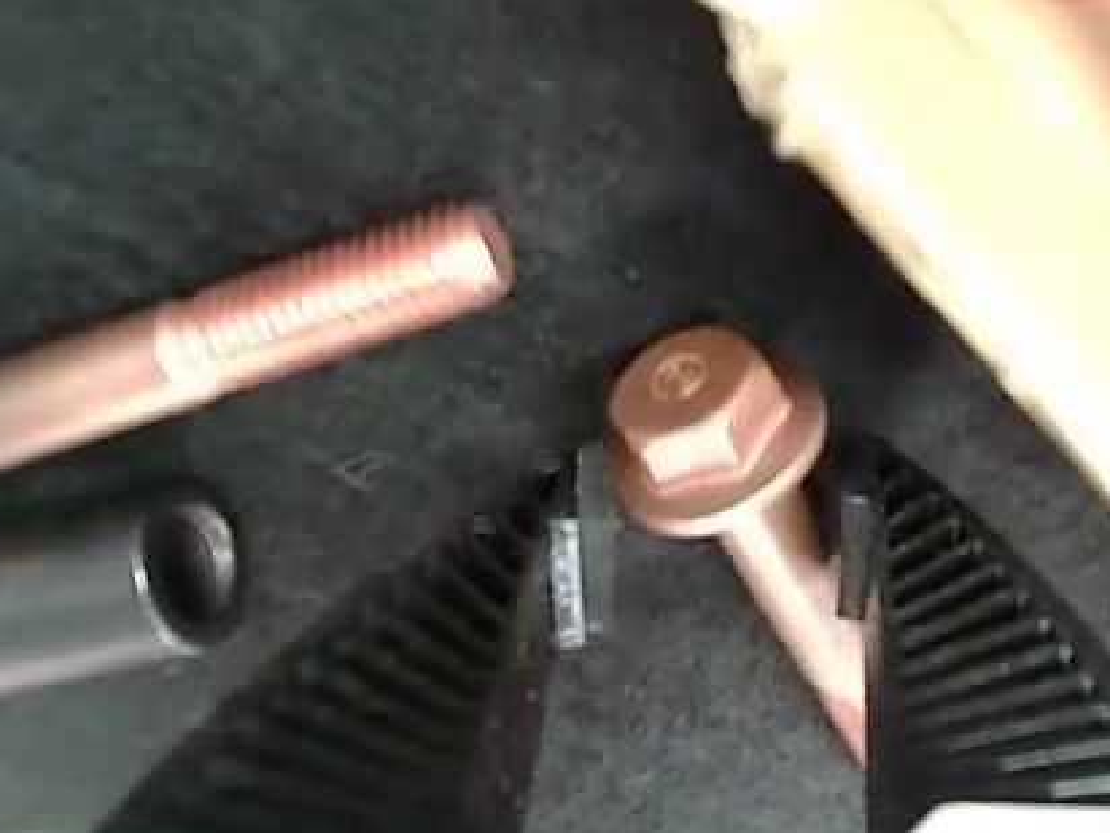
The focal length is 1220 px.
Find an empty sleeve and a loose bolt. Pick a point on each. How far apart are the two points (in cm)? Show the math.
Empty sleeve: at (60, 605), depth: about 12.8 cm
Loose bolt: at (276, 341), depth: about 11.7 cm
Offset in the image plane: about 3.8 cm
Depth offset = 12.8 - 11.7 = 1.1 cm
Straight-line distance = sqrt(offset in the image plane^2 + depth offset^2) = sqrt(3.8^2 + 1.1^2) = 4.0 cm
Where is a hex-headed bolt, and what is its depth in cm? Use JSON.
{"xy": [715, 435], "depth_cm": 11.3}
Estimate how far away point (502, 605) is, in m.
0.106
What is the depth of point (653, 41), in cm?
11.2
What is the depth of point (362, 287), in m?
0.114
